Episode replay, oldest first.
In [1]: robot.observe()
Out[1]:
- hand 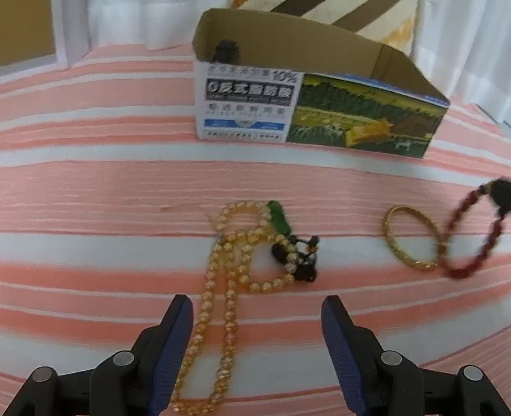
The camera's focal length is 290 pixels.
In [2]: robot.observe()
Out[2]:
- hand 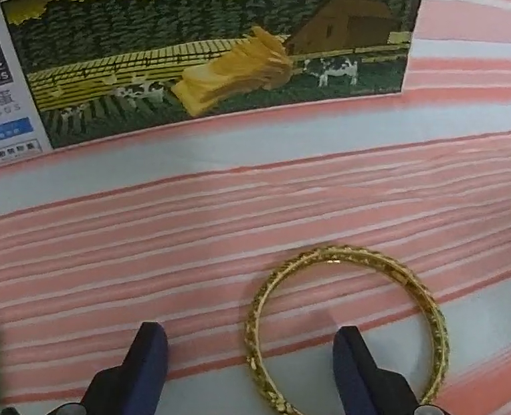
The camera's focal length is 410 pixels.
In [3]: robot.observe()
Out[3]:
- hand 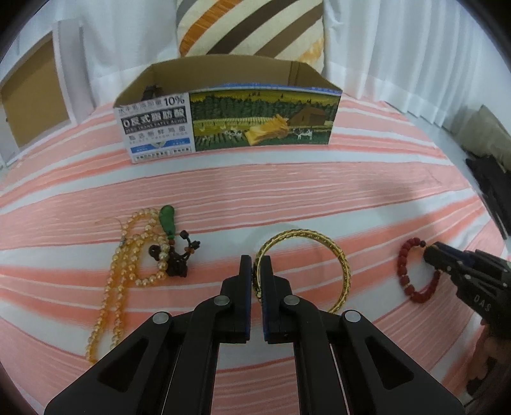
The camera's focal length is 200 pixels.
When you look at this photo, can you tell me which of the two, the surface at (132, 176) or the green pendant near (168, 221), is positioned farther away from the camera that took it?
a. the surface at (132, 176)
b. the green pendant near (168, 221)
a
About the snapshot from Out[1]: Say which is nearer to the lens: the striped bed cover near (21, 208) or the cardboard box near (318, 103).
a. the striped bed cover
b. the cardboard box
a
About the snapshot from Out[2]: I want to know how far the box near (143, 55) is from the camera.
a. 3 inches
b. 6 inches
b
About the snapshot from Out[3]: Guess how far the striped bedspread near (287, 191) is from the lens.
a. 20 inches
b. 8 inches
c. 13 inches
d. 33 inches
b
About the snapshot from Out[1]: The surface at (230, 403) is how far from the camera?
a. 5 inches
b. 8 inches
a
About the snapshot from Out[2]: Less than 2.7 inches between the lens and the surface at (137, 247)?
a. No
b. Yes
a
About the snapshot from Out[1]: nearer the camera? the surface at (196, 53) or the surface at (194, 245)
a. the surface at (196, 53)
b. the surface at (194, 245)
b
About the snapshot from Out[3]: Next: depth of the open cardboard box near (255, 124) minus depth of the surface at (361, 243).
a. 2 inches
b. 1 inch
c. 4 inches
a
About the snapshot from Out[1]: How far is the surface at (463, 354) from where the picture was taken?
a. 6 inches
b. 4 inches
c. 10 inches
a
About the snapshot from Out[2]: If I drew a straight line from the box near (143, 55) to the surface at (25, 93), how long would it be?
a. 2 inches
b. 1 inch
a
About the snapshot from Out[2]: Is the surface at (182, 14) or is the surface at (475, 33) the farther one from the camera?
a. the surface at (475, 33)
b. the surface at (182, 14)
a
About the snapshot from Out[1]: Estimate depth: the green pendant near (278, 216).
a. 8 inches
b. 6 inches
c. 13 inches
a
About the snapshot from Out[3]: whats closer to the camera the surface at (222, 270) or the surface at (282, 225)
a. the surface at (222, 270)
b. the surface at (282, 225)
a
